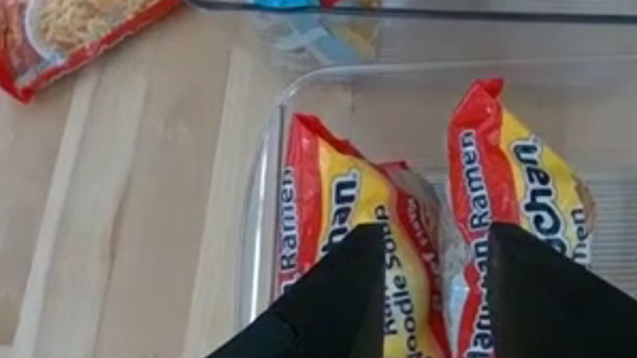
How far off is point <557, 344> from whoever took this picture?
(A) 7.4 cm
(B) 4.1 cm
(A) 7.4 cm
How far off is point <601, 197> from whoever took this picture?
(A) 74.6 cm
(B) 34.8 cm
(B) 34.8 cm
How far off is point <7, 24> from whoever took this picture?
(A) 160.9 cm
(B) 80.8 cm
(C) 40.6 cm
(C) 40.6 cm
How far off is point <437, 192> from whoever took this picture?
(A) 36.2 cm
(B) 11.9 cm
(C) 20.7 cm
(A) 36.2 cm
